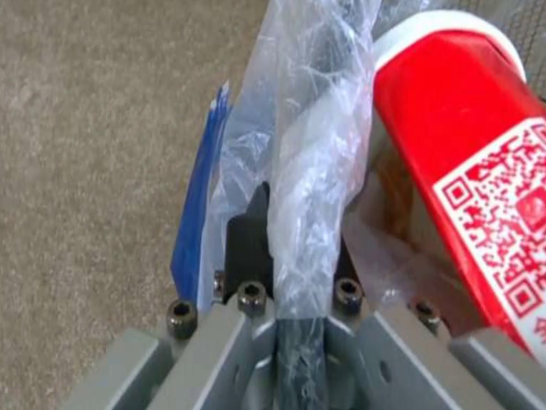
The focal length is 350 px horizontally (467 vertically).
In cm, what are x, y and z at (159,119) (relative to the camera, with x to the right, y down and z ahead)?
(-12.6, -7.1, 37.7)

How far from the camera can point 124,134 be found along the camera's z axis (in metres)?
0.362

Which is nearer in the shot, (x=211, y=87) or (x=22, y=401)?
(x=22, y=401)

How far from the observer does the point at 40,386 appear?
28.5 centimetres

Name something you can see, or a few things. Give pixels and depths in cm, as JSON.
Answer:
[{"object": "crinkled translucent bag liner", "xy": [303, 167], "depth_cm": 10.8}]

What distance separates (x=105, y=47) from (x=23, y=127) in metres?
0.110

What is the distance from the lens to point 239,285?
11.1cm

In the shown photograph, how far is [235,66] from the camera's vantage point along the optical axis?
41.8 cm

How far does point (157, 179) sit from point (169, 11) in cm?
16.7

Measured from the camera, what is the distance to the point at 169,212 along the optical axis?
0.353 metres

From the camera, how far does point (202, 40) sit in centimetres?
41.6

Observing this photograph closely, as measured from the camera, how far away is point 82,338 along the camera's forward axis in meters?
0.303

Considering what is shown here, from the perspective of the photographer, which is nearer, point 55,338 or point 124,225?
point 55,338

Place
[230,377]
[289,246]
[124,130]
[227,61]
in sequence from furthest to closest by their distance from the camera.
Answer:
[227,61] > [124,130] > [289,246] > [230,377]

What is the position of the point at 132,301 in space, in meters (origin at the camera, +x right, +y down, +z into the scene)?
(-0.134, 0.069, 0.322)

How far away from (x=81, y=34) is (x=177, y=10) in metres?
0.113

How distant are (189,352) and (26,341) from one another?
0.299m

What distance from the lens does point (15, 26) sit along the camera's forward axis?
0.365 m
